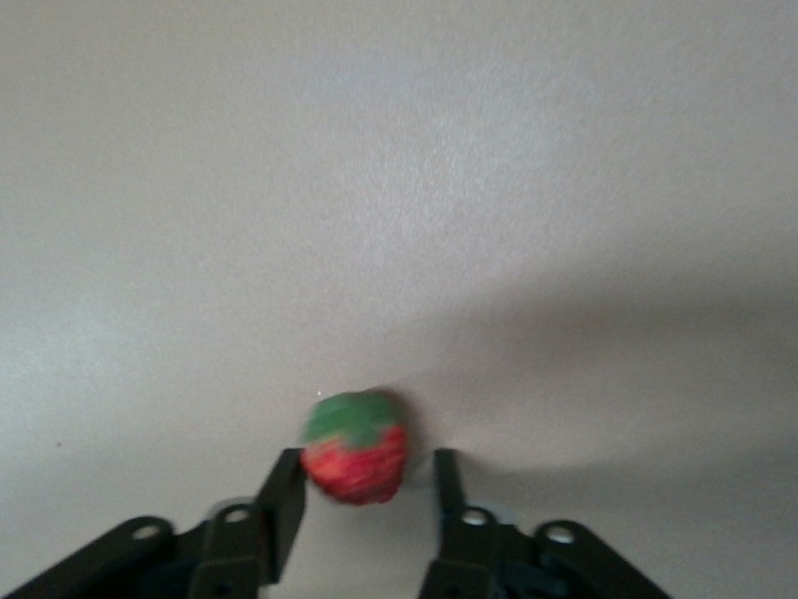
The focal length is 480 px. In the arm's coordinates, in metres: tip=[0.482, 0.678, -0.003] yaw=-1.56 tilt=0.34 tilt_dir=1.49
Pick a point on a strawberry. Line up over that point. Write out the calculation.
Strawberry: pixel (355, 436)
Spot straight below the gripper: (370, 477)
Error right in the image ≈ 0.003 m
Error up in the image ≈ 0.022 m
Image right, in the arm's axes = (cos(yaw), sin(yaw)) = (cos(-1.56), sin(-1.56)) = (0.011, -1.000)
Image up, in the arm's axes = (-sin(yaw), cos(yaw)) = (1.000, 0.011)
Move = error right × image right + error up × image up = 0.003 × (0.011, -1.000) + 0.022 × (1.000, 0.011) = (0.022, -0.003) m
Target = tip + move = (0.482, 0.678) + (0.022, -0.003) = (0.504, 0.675) m
Distance to move = √(0.022² + (-0.003)²) = 0.022 m
Lined up already (within 0.02 m)? 0.022 ≥ 0.02, so no
